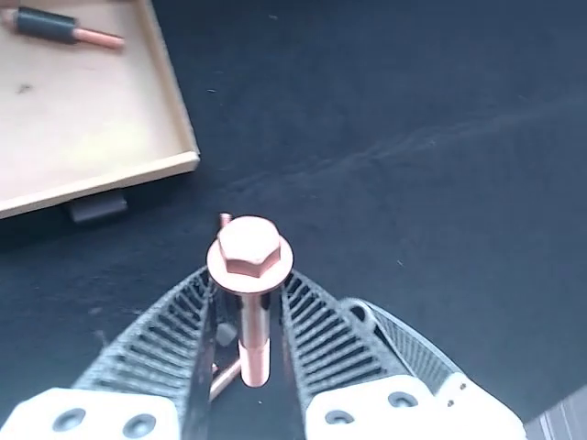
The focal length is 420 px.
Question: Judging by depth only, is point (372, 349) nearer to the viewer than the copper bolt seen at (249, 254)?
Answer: yes

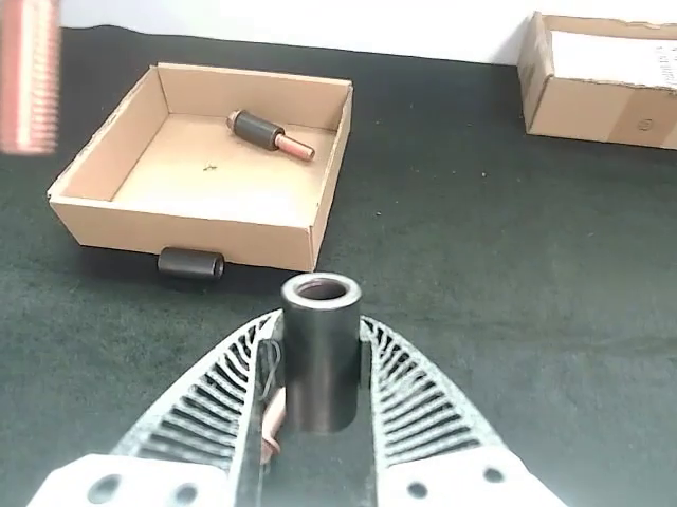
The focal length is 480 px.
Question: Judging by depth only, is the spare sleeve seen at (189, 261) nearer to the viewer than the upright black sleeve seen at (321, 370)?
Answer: no

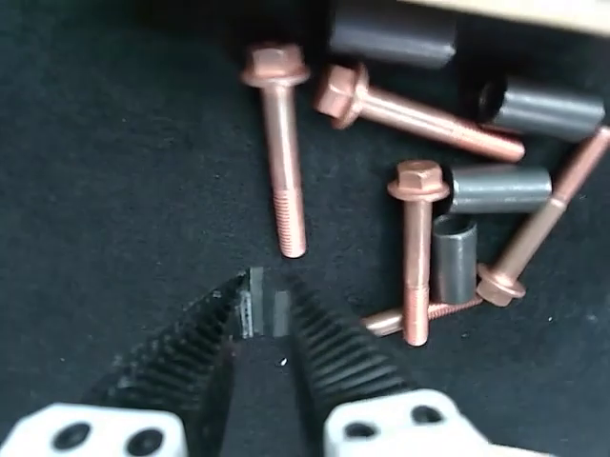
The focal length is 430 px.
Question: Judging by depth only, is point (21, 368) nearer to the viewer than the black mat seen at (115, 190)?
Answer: no

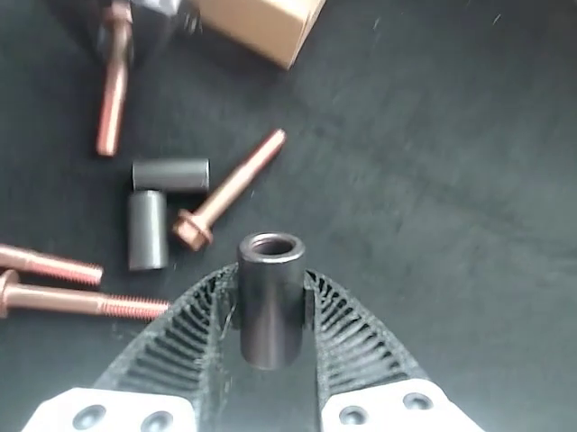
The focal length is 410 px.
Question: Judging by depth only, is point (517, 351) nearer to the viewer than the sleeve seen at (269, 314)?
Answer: no

